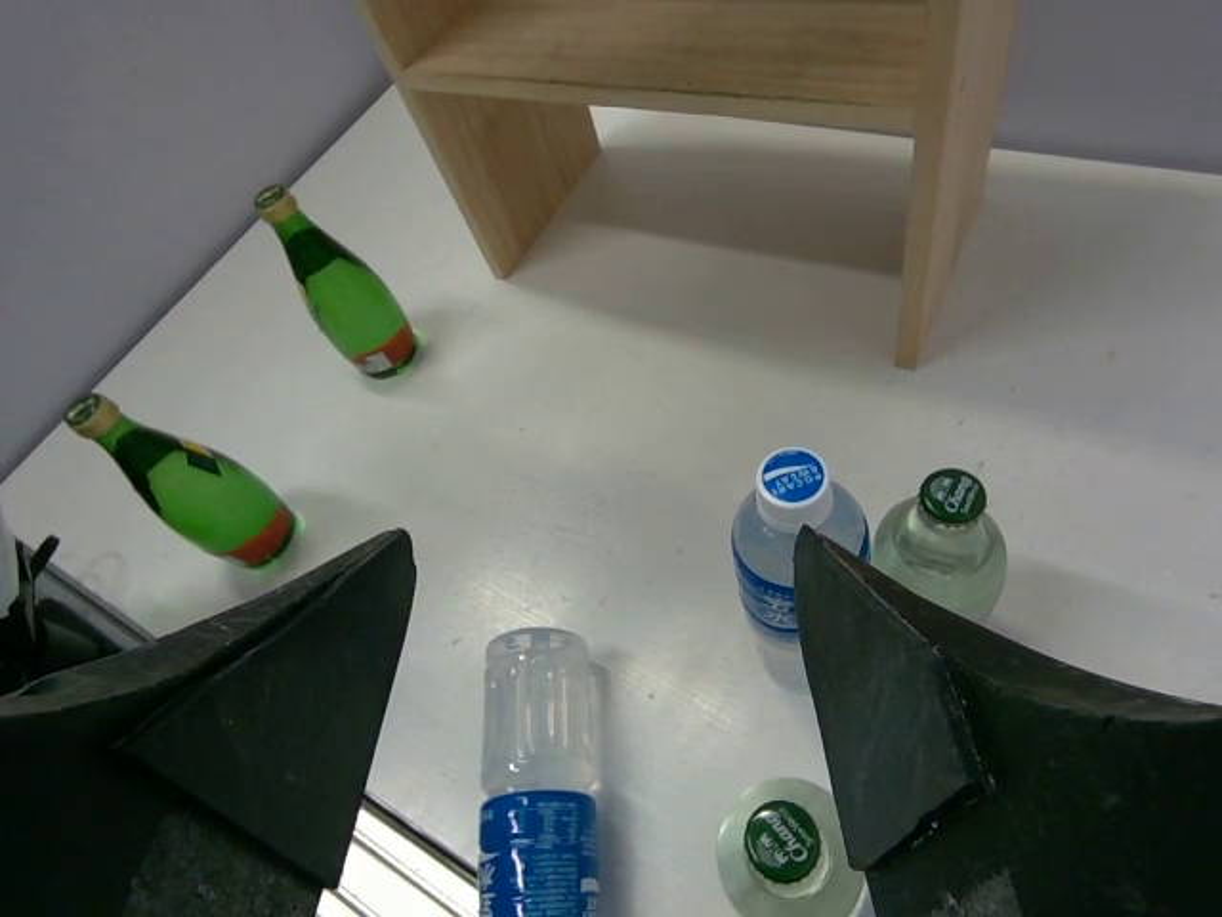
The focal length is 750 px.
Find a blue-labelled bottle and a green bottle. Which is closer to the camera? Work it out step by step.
Blue-labelled bottle: pixel (541, 746), depth ≈ 42.9 cm
Green bottle: pixel (193, 486), depth ≈ 52.7 cm
Compare the depths: 42.9 < 52.7
Answer: blue-labelled bottle
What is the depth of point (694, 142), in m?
0.765
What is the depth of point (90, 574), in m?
0.649
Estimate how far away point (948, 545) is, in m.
0.337
